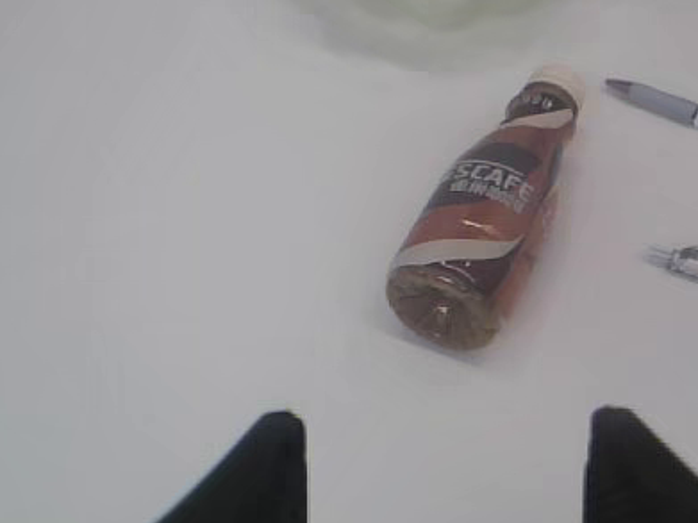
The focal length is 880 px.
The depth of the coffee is 38.4 centimeters.
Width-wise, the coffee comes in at 5.4 centimeters.
